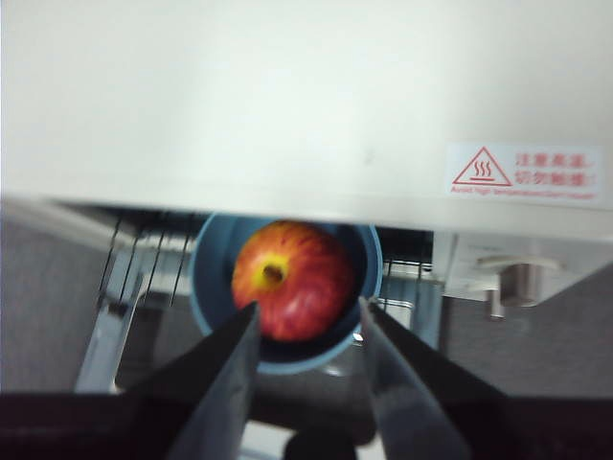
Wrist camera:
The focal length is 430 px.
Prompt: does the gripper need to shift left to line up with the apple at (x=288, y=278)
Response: Yes.

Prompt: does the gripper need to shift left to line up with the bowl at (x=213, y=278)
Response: Yes.

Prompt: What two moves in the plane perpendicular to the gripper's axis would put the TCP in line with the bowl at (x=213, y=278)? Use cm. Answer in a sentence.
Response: Aligning the claw with the bowl at (x=213, y=278) in the gripper's frame takes 6.4 cm left and 5.7 cm down.

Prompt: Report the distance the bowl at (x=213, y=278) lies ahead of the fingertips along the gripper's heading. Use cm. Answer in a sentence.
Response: In the pointing direction, the distance still to close between the jaws and the bowl at (x=213, y=278) is 13.1 cm.

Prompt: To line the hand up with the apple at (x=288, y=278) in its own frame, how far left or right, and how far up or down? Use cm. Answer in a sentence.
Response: Aligning the claw with the apple at (x=288, y=278) in the gripper's frame takes 1.4 cm left and 4.0 cm down.

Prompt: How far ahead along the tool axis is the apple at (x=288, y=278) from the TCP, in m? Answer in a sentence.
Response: Counting only the direction the gripper points, the apple at (x=288, y=278) is ahead of the jaw tips by 0.098 m.

